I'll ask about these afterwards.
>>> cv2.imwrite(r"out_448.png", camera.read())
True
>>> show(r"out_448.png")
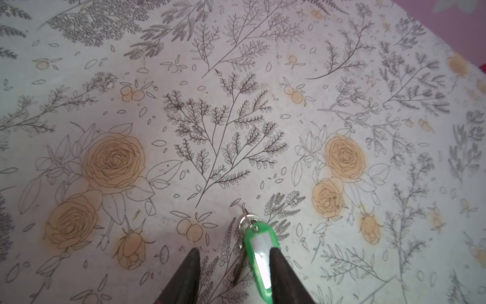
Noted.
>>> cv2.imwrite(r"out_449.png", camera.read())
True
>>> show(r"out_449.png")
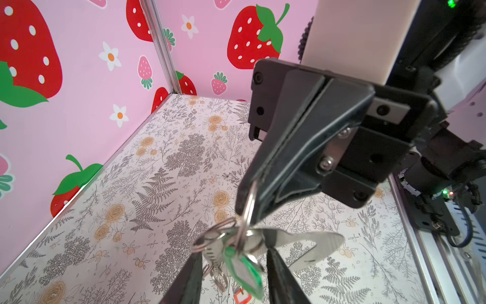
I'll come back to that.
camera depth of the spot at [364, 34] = 9.3 centimetres
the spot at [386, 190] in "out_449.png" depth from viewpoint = 38.4 centimetres
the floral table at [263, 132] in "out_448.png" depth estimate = 14.4 centimetres
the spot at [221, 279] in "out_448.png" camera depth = 10.9 centimetres
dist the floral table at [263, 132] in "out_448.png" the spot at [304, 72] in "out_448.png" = 8.0 centimetres
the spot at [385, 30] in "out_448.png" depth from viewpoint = 21.2 centimetres
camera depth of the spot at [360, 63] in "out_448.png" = 18.7 centimetres
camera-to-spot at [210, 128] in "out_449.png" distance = 54.8 centimetres
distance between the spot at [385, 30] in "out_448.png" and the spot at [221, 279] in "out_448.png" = 31.4 centimetres
